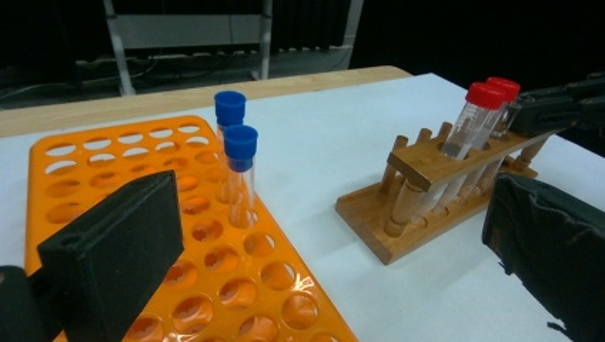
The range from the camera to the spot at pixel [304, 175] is 30.8 centimetres.
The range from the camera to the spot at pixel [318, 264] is 23.0 centimetres.
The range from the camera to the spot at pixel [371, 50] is 148.9 centimetres.
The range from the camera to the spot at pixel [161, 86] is 170.2 centimetres.
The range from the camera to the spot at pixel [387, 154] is 36.0 centimetres.
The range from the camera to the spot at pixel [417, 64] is 127.8 centimetres.
